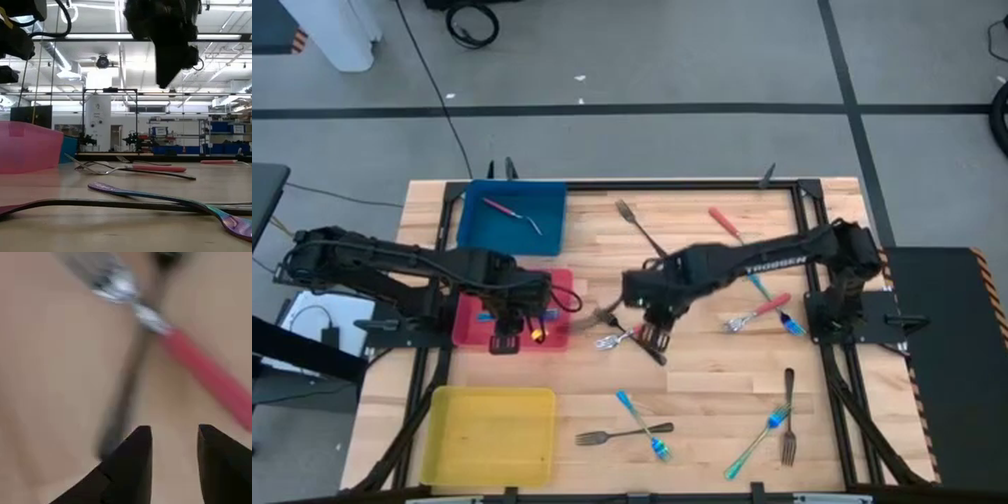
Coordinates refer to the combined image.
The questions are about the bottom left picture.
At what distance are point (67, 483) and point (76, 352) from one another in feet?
0.321

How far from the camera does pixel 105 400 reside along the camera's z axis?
244 mm

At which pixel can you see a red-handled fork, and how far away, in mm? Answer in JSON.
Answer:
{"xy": [217, 383], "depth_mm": 228}

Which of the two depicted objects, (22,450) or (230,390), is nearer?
(230,390)

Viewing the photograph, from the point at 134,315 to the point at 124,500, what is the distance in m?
0.185

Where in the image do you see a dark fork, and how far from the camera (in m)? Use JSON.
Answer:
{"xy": [127, 405], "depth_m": 0.241}

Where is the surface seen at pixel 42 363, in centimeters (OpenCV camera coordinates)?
(-6.0, -1.1, 25.0)

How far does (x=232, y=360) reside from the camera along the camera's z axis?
226 millimetres

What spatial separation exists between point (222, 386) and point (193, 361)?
2.6 centimetres

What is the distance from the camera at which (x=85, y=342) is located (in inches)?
9.55

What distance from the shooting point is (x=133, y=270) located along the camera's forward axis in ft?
0.760

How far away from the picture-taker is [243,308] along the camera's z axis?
22.2 cm

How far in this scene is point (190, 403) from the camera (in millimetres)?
234

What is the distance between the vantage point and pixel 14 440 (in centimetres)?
25.9

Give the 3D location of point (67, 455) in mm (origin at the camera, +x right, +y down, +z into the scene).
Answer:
(-43, 57, 253)

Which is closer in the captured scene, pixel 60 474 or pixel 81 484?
pixel 81 484

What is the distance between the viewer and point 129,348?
0.238 m

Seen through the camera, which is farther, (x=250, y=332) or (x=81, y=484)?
(x=250, y=332)
